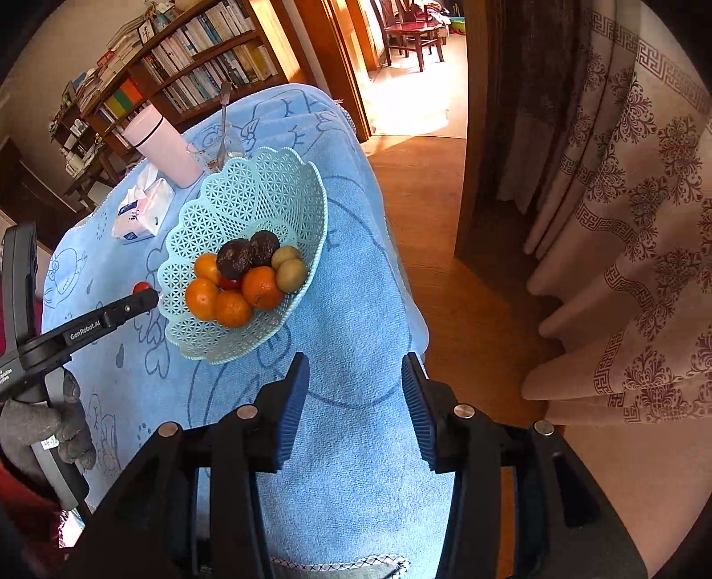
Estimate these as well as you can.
(1) distance camera the spot at pixel (x=401, y=59)
A) 74 inches
B) 123 inches
Solution: A)
(2) Seen from the camera, which is farther off, the spot at pixel (x=354, y=343) or the spot at pixel (x=298, y=387)?
A) the spot at pixel (x=298, y=387)
B) the spot at pixel (x=354, y=343)
Solution: B)
(3) Identify the one closer to the camera: the spot at pixel (x=397, y=144) or the spot at pixel (x=292, y=262).
A) the spot at pixel (x=292, y=262)
B) the spot at pixel (x=397, y=144)
Solution: A)
(4) quick q: the spot at pixel (x=311, y=273) under 3 inches from the cam?
A) Yes
B) No
Solution: B)
(5) how far away is the spot at pixel (x=450, y=93) from the camera in this shot
A) 34 inches
B) 58 inches
Solution: B)
